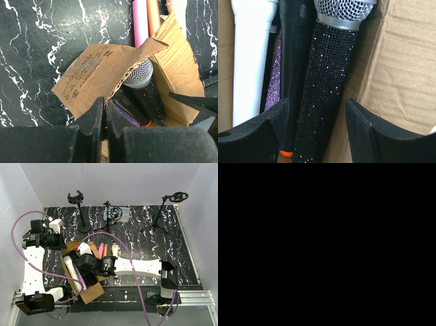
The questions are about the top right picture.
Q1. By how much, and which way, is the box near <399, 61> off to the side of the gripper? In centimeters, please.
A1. right: 6.6 cm

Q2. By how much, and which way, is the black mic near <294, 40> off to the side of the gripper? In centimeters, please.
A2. left: 1.5 cm

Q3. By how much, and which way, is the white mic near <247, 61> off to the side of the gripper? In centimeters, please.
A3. left: 6.9 cm

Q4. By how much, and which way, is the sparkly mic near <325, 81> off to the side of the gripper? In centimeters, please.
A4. right: 1.4 cm

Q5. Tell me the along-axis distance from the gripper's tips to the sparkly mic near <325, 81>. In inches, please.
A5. 0.7 in

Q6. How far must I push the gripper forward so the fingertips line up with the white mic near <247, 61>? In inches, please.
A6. 2.2 in

